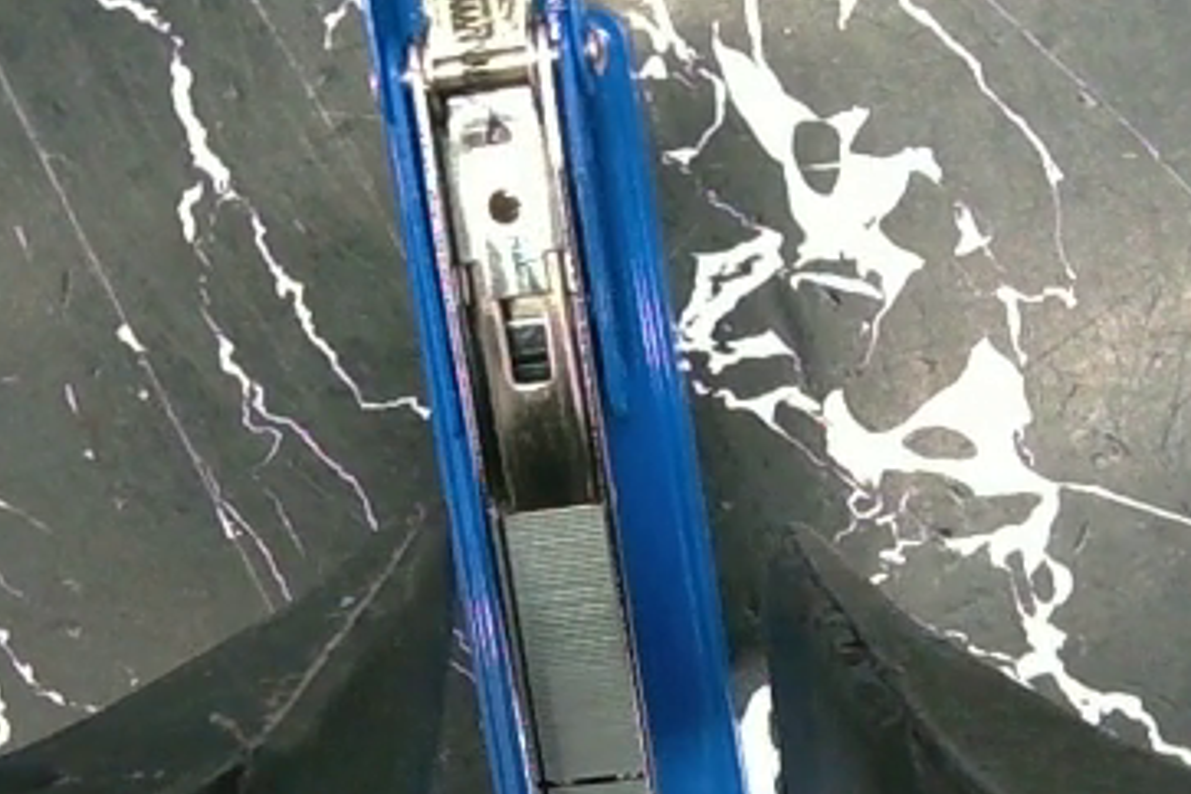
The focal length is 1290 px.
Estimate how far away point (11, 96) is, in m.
0.171
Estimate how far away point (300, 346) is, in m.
0.177
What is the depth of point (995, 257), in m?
0.170
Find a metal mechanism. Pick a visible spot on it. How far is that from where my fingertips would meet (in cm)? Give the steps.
Where the fingertips would meet: at (603, 549), depth: about 14.9 cm
Metal mechanism: at (487, 57), depth: about 14.1 cm
Forward = object depth - fingertip depth = 14.1 - 14.9 = -0.8 cm
Right of the fingertips: about -1.3 cm
Down from the fingertips: about -5.5 cm
Straight-line distance = sqrt(forward^2 + right^2 + down^2) = sqrt((-0.8)^2 + (-1.3)^2 + (-5.5)^2) = 5.7 cm
